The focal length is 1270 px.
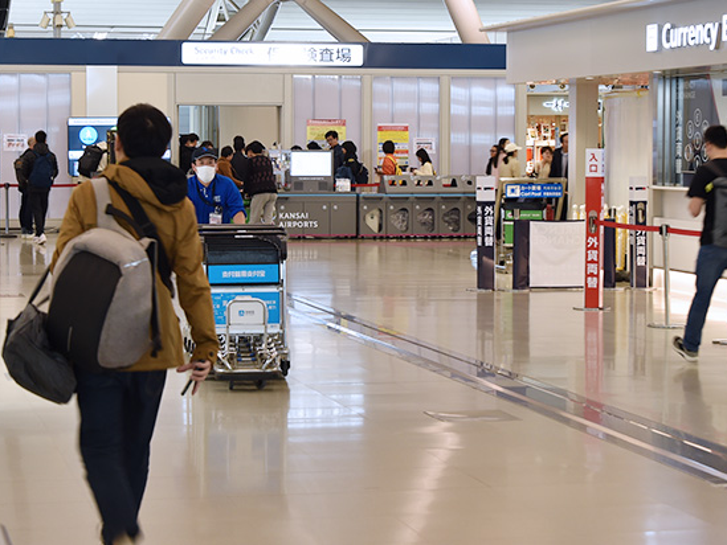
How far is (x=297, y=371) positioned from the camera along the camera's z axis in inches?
316

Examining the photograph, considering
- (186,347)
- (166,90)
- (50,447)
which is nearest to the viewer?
(50,447)

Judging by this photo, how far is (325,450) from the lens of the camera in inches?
227

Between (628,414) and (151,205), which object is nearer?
(151,205)

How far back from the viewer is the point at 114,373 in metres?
3.52

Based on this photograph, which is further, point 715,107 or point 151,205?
point 715,107

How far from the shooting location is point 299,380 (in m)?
7.69

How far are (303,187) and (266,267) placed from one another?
13.5 meters

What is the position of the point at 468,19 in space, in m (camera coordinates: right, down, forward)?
(2.14, -5.19, 25.98)

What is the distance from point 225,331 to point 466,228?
47.0 feet

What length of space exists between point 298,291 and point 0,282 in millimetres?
3249

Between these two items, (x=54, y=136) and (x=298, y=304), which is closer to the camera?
(x=298, y=304)

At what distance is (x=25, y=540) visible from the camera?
4275mm

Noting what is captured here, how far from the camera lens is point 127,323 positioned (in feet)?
11.3

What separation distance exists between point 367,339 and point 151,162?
5973 millimetres

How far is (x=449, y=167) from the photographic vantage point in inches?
973

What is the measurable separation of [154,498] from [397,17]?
1383 inches

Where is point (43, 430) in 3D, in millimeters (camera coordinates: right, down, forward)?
(-1565, 773, 6167)

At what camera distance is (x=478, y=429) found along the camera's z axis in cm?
626

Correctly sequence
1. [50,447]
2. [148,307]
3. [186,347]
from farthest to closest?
[186,347] → [50,447] → [148,307]

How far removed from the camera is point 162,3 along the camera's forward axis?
37.8 m

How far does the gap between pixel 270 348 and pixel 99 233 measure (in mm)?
4102

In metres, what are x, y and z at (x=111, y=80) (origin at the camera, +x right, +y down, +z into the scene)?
(-4.59, -3.52, 23.07)
